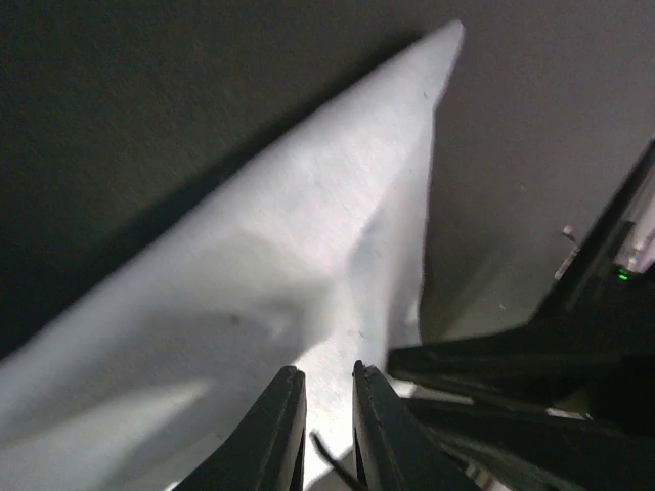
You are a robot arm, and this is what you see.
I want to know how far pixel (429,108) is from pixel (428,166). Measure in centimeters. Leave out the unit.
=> 2.2
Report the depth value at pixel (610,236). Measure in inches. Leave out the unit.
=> 14.3
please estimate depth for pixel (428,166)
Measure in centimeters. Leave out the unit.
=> 13.1
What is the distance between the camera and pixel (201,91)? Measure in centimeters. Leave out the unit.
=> 7.4
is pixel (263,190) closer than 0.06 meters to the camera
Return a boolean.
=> False
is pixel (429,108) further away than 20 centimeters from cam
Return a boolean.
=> False
